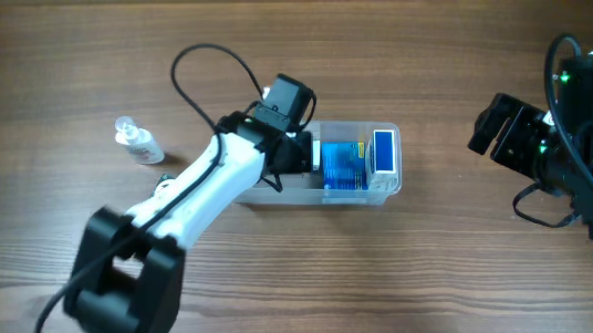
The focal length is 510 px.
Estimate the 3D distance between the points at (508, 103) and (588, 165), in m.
0.148
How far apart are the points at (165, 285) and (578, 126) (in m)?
0.374
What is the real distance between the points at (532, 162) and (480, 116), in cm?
11.8
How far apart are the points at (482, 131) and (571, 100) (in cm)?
12.5
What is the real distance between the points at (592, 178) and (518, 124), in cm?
15.0
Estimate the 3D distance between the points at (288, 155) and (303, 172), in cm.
5.8
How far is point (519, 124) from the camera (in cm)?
51.7
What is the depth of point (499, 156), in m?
0.527
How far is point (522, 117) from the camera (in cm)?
51.5
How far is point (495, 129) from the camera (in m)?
0.540
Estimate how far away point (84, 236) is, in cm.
45.1
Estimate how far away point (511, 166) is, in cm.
53.0
